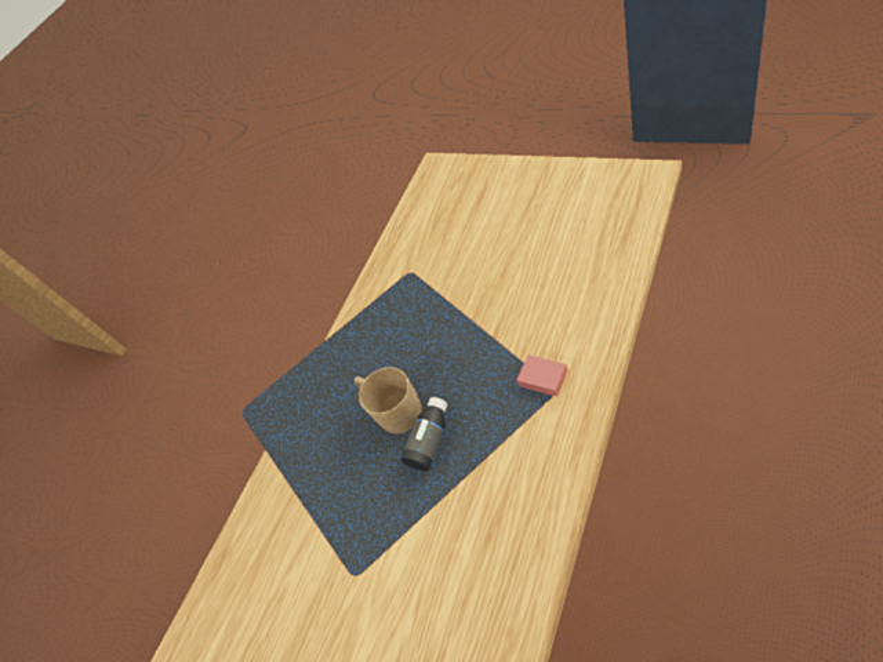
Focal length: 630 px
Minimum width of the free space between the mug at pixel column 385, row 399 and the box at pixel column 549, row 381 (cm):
16.9
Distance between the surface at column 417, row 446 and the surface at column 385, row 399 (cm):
14.5
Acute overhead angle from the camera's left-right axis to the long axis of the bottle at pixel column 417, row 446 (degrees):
70
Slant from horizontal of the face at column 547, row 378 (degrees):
0
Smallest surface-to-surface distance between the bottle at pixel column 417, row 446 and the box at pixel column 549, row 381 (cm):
12.3
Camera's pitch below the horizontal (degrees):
51
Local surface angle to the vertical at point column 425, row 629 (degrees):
90
